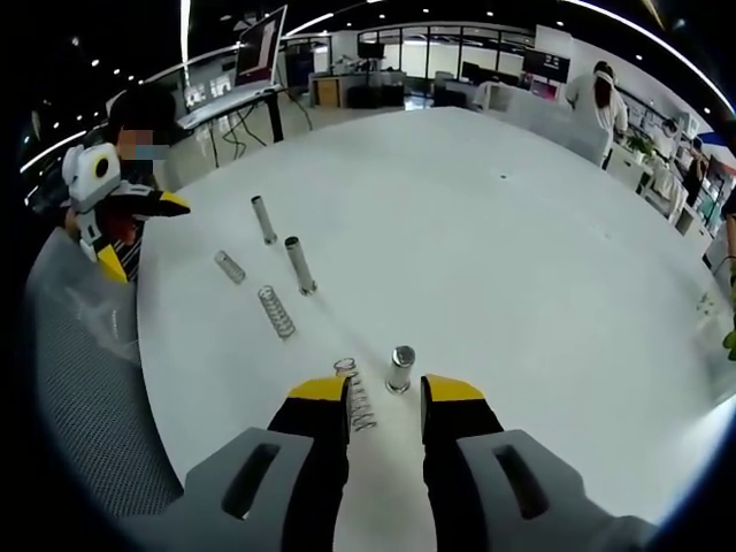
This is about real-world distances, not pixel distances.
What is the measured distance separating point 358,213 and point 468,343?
199 mm

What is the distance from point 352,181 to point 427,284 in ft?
0.72

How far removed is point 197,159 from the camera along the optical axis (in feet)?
8.02

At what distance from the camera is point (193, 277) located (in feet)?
0.75

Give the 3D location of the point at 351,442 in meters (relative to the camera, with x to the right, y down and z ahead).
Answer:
(-0.016, 0.111, 0.130)

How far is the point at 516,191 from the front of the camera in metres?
0.34

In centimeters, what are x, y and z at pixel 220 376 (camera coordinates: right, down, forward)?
(-12.8, 8.5, 15.6)

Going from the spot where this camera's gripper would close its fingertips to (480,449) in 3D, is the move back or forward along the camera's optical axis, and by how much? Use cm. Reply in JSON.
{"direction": "back", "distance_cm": 7.5}

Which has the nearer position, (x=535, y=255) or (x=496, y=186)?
(x=535, y=255)

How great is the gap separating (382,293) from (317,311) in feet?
0.19

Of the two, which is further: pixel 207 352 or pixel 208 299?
pixel 208 299

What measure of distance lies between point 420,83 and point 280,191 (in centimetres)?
537.0

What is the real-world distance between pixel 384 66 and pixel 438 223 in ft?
18.22

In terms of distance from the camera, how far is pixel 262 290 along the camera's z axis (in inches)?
8.26

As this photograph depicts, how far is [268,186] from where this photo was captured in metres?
0.36

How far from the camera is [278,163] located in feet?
1.40

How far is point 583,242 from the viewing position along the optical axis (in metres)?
0.26

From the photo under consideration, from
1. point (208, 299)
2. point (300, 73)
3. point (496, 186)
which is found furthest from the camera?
point (300, 73)

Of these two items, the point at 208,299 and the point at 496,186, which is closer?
the point at 208,299

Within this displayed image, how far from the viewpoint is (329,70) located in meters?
3.77

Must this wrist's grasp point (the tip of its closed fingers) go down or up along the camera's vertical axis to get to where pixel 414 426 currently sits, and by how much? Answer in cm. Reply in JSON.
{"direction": "down", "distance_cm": 4.0}

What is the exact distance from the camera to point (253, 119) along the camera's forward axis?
10.456 ft

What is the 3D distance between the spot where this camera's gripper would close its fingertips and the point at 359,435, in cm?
4.8

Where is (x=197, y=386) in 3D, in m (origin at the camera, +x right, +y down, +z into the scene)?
(-0.151, 0.097, 0.147)

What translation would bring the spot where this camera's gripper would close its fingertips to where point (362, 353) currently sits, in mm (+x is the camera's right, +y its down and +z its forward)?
(-14, -1, 49)

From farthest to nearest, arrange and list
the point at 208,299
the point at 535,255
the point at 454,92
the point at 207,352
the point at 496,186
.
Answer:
1. the point at 454,92
2. the point at 496,186
3. the point at 535,255
4. the point at 208,299
5. the point at 207,352

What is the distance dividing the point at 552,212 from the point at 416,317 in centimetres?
30.6
